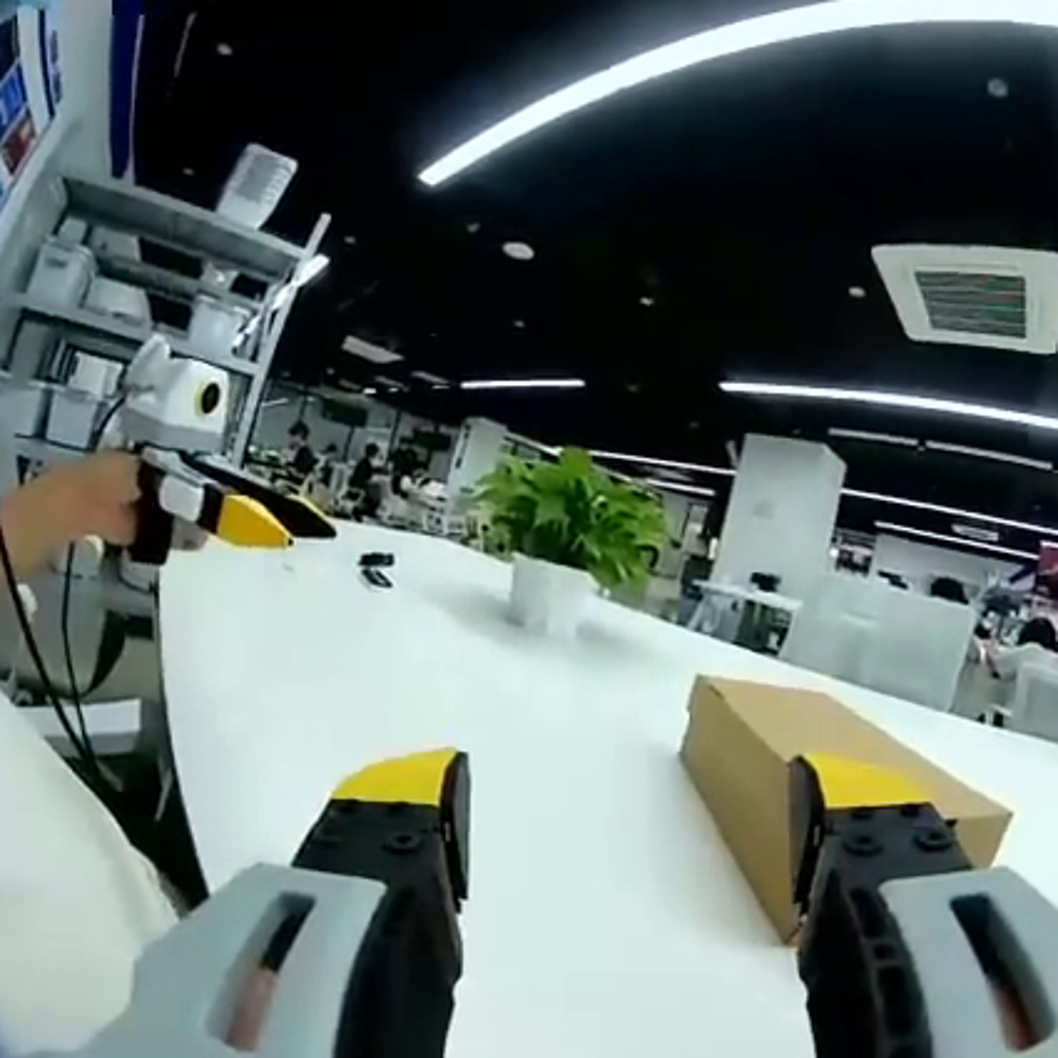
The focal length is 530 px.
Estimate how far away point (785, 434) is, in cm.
527.1
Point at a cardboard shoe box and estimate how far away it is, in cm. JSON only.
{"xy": [750, 730], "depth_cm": 36.0}
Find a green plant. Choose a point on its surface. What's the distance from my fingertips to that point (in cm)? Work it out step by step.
Where the fingertips would meet: pixel (653, 737), depth ≈ 12.8 cm
Green plant: pixel (561, 511), depth ≈ 86.4 cm
Forward = object depth - fingertip depth = 86.4 - 12.8 = 73.6 cm
Right of the fingertips ≈ -9.1 cm
Down from the fingertips ≈ -7.5 cm
Distance = √(forward² + right² + down²) = √(73.6² + (-9.1)² + (-7.5)²) = 74.5 cm
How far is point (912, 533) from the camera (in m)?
4.92
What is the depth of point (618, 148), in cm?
201.5
